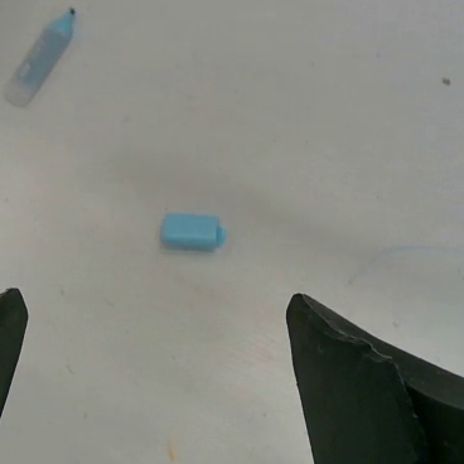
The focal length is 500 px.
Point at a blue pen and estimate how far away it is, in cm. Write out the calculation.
Location: (42, 56)
Endpoints: (11, 104), (74, 10)
Size in pixels = √((74 - 11)² + (104 - 10)²) = 113 px
Actual size ≈ 10.4 cm
Depth = focal length · actual size / size in pixels = 500 · 10.4 / 113 = 46.0 cm
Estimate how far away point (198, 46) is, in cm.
42.1
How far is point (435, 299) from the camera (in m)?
0.331
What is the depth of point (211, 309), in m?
0.349
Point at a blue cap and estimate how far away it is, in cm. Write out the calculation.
Location: (191, 231)
Endpoints: (160, 232), (225, 232)
Size in pixels = 225 - 160 = 65 px
Actual size ≈ 4.6 cm
Depth = focal length · actual size / size in pixels = 500 · 4.6 / 65 = 35.4 cm
